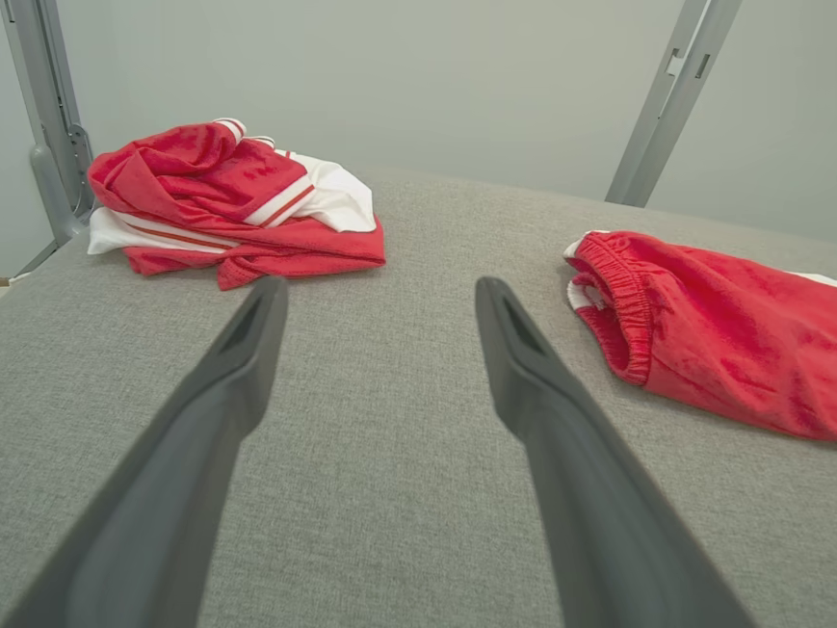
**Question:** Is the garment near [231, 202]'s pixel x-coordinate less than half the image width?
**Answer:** yes

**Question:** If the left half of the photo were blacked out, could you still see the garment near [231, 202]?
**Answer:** no

